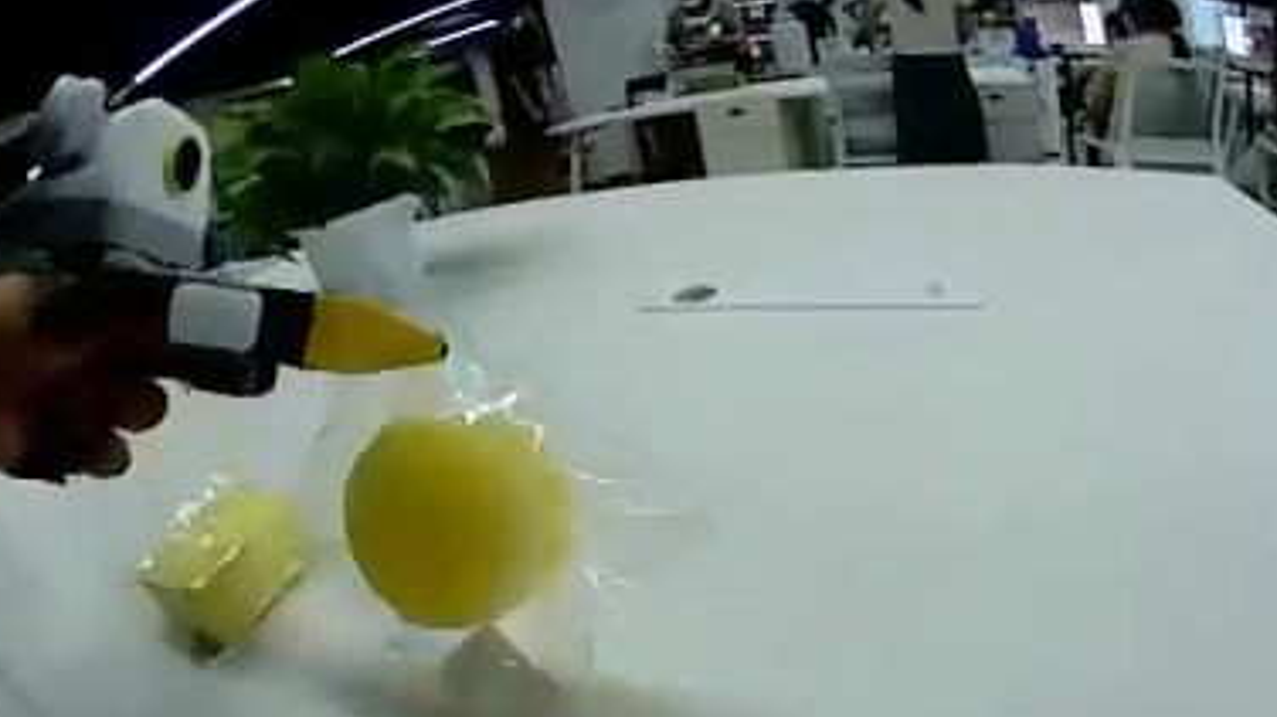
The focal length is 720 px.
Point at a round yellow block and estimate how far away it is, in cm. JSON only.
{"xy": [456, 511], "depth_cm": 24.1}
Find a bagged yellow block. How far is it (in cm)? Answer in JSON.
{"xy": [232, 555], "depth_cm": 33.4}
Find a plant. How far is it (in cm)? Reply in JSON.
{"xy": [368, 130], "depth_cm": 74.1}
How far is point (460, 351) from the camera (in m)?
0.638
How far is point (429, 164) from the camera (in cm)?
79.7
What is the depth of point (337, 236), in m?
0.776
